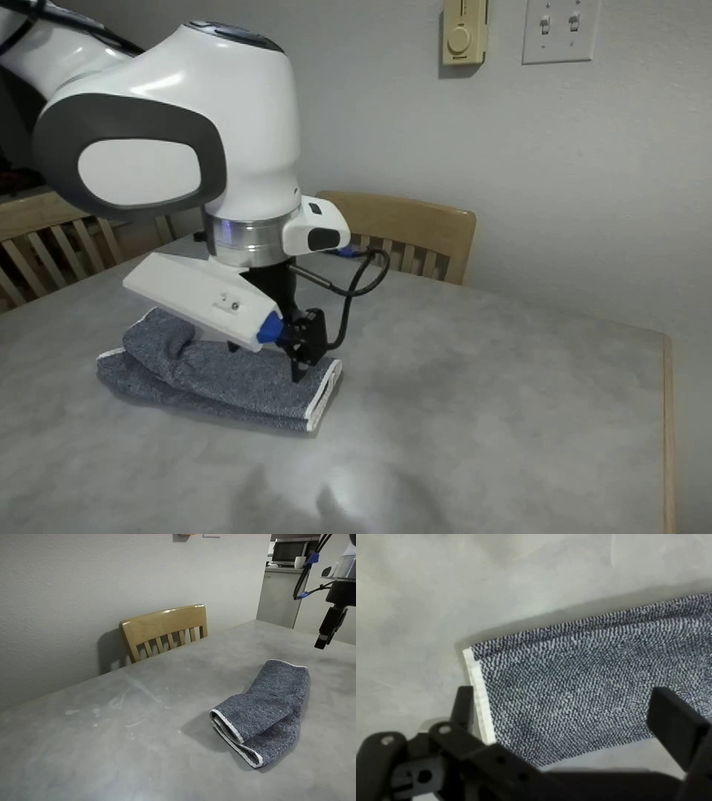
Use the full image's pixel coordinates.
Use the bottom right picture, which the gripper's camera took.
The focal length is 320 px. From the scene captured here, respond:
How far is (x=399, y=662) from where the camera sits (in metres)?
0.255

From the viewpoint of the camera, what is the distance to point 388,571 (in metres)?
0.228

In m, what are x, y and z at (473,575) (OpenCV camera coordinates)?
(-0.047, -0.071, 0.246)

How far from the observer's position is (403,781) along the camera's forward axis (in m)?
0.107

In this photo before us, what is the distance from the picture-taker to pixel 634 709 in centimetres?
30.0

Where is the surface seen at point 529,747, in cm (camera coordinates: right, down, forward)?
(-0.5, 7.2, 29.0)

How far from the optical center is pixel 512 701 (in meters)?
0.272

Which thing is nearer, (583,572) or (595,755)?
(583,572)

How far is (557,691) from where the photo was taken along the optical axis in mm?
280

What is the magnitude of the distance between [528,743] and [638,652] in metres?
0.123

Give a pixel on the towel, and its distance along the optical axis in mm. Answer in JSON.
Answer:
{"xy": [595, 677], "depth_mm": 285}

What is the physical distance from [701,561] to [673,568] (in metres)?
0.027

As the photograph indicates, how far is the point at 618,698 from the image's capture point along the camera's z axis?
11.54 inches

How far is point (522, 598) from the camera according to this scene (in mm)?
263

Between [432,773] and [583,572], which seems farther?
[583,572]

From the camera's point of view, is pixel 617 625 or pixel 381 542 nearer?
pixel 381 542

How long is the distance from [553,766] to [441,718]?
13.0cm

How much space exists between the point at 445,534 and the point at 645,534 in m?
0.161
